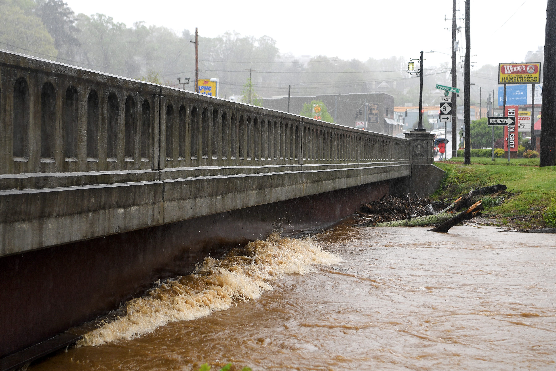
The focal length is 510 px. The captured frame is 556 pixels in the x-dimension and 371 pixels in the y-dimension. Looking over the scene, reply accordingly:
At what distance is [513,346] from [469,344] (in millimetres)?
403

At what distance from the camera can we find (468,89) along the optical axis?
27.0m

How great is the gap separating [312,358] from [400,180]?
17660 mm

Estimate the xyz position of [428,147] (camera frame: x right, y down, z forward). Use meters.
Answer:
(6.30, -1.60, 21.48)

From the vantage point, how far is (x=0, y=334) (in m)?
3.68

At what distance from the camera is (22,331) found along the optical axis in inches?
154

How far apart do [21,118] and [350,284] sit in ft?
14.8

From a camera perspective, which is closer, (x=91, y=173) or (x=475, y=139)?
(x=91, y=173)

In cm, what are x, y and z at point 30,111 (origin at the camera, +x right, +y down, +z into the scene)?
(-187, -56, 387)

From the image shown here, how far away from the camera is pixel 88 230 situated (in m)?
4.15

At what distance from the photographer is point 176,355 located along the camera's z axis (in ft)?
13.9

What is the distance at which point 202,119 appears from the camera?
6.49 meters

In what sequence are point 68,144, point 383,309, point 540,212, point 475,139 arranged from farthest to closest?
1. point 475,139
2. point 540,212
3. point 383,309
4. point 68,144

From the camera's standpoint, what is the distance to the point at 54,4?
77812 millimetres

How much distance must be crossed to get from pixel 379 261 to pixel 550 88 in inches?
629

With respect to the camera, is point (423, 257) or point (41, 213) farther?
point (423, 257)

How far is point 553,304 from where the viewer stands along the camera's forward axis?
5.91m

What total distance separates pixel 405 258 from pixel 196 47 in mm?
44503

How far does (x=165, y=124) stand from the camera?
5484 millimetres

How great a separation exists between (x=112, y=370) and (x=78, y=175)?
156cm

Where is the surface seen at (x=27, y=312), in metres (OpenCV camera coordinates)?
(-1.92, 0.97, 3.93)

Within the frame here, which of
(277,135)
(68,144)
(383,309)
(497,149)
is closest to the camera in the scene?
(68,144)

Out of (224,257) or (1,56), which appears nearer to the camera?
(1,56)
